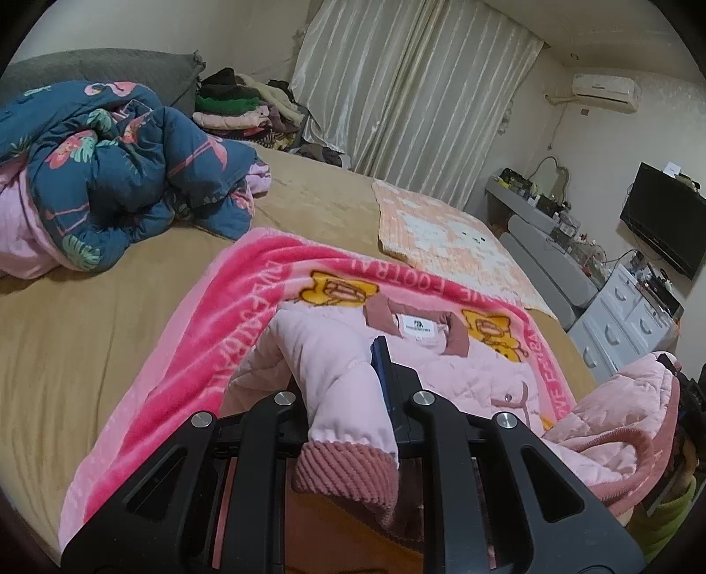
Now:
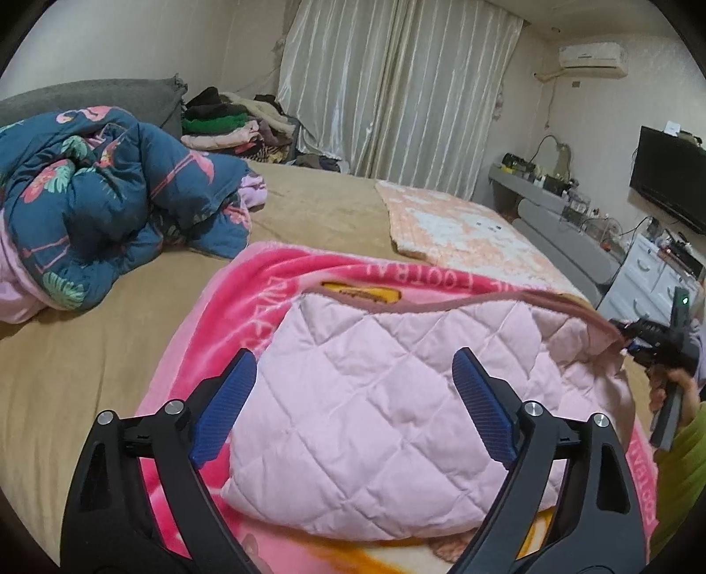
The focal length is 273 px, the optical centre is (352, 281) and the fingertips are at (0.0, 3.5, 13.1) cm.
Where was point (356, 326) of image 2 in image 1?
[337, 313]
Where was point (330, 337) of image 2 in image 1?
[316, 316]
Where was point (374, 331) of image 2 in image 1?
[352, 319]
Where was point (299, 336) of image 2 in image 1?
[289, 315]
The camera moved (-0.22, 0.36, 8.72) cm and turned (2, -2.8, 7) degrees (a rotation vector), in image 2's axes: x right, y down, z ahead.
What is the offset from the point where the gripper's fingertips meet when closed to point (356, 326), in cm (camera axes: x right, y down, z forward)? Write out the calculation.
Same point in image 1: (337, 313)
Lens distortion: small
With the camera's turn undone = (337, 313) rotated by (-2, 2.8, -7) degrees = (355, 323)
Disparity in y = 323 - 326 = -3 px, too small to triangulate
Depth by eye ≈ 31.6 cm
Right of the camera = (x - centre x) · depth / focal length = (356 - 352) · 31.6 / 273 = 0.5 cm
Down from the camera = (y - centre y) · depth / focal length = (326 - 281) · 31.6 / 273 = 5.2 cm
Offset = (right, down, depth) - fingertips = (0.5, 5.2, 31.6) - (0.0, 3.5, 13.1) = (0.5, 1.7, 18.5) cm
If I closed now, would that point be between the fingertips? no
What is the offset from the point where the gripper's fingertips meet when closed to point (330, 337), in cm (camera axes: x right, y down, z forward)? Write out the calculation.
Same point in image 1: (316, 316)
Lens distortion: small
With the camera's turn undone = (316, 316) rotated by (-2, 2.8, -7) degrees = (334, 329)
Disparity in y = 329 - 337 = -8 px, too small to triangulate
Depth by eye ≈ 30.5 cm
Right of the camera = (x - centre x) · depth / focal length = (330 - 352) · 30.5 / 273 = -2.5 cm
Down from the camera = (y - centre y) · depth / focal length = (337 - 281) · 30.5 / 273 = 6.3 cm
Offset = (right, down, depth) - fingertips = (-2.5, 6.3, 30.5) - (0.0, 3.5, 13.1) = (-2.5, 2.8, 17.4) cm
If I closed now, would that point be between the fingertips? no
